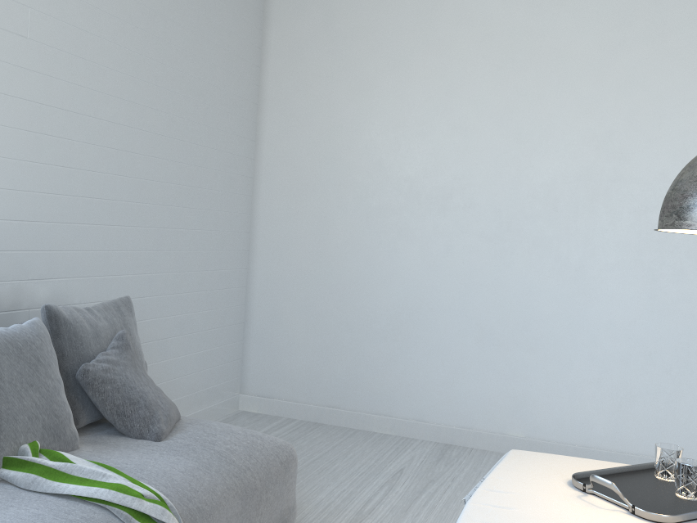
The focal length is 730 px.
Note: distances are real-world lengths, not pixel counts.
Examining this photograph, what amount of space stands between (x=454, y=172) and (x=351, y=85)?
41.9 inches

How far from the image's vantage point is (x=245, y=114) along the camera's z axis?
5687mm

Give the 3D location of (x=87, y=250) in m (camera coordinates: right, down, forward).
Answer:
(-1.46, -0.06, 4.07)

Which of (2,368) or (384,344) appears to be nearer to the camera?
(2,368)

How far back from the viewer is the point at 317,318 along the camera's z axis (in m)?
5.73

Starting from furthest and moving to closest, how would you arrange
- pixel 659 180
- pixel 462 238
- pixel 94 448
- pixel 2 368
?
pixel 462 238, pixel 659 180, pixel 94 448, pixel 2 368

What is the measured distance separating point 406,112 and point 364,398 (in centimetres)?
221

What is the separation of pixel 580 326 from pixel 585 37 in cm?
202

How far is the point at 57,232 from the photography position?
151 inches

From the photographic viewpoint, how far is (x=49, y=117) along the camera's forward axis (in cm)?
372

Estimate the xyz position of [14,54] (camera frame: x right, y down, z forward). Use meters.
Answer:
(-1.59, -0.99, 3.47)

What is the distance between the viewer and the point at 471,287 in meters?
5.33

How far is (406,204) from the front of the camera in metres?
5.48

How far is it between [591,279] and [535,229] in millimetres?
521

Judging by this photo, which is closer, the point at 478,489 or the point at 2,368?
the point at 478,489

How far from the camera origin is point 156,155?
15.2 feet

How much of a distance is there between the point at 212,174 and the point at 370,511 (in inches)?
104

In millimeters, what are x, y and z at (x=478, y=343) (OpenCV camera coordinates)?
(958, 601, 5319)

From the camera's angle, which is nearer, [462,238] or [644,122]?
[644,122]

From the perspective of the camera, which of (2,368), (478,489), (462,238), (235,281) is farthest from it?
(235,281)

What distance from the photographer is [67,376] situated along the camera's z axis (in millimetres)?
3268

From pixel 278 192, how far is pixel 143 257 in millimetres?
1547

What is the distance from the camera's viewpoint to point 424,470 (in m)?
4.73
